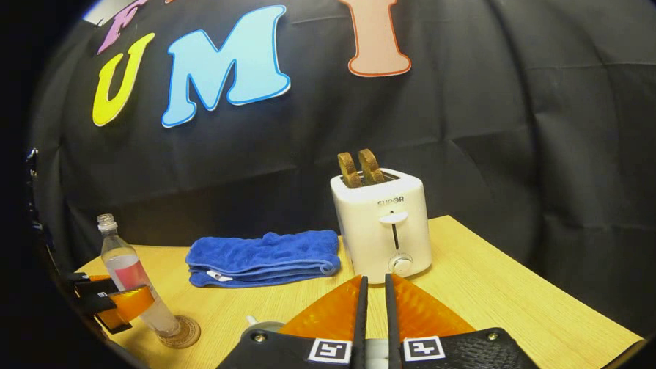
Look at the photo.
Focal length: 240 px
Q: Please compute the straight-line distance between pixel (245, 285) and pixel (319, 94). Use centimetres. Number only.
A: 45.6
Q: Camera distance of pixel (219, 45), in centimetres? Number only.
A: 44.5
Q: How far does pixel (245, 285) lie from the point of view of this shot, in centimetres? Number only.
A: 36.0
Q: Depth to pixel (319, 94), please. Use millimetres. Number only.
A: 480
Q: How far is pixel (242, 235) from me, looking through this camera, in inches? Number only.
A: 21.2
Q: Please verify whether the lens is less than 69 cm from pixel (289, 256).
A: Yes
